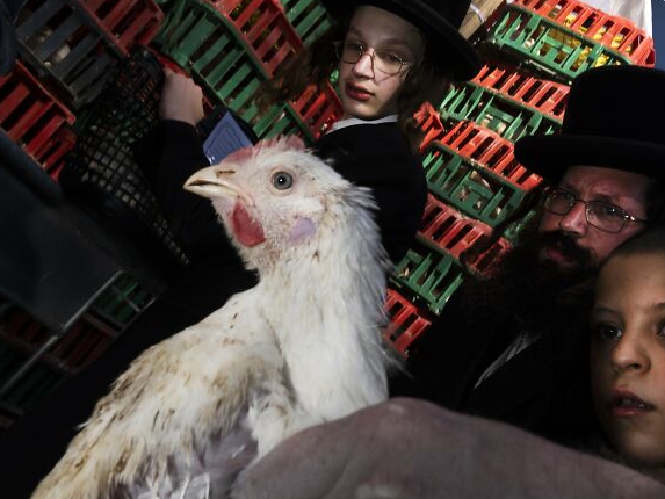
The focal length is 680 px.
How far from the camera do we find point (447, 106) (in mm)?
2667

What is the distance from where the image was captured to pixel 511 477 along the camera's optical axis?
43cm

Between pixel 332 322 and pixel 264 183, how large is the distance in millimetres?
233

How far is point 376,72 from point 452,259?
0.92m

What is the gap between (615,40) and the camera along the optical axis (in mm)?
2511

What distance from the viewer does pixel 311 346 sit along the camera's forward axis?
0.76 m

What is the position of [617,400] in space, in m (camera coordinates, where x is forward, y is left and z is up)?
(0.69, -0.29, -0.15)

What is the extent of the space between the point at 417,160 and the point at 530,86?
1.40m

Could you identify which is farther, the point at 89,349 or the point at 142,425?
the point at 89,349

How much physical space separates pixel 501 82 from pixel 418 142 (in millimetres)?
1243

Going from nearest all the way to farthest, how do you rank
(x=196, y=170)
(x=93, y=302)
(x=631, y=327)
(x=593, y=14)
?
(x=631, y=327) < (x=196, y=170) < (x=93, y=302) < (x=593, y=14)

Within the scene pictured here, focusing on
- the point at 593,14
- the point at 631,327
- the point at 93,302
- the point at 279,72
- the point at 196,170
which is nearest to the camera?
the point at 631,327

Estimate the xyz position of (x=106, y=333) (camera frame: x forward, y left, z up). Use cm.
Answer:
(170, 55, -21)

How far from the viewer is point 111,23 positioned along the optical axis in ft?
5.35

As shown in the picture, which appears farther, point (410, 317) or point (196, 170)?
point (410, 317)

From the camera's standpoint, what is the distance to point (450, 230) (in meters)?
2.21

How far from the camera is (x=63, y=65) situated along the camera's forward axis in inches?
62.1

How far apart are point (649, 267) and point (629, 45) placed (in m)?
2.06

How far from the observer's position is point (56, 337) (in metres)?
1.45

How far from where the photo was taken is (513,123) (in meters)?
2.48

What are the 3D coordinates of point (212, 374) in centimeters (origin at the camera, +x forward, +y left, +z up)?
(71, 12, -13)

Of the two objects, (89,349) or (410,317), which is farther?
(410,317)

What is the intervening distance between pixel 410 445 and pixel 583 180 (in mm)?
1011
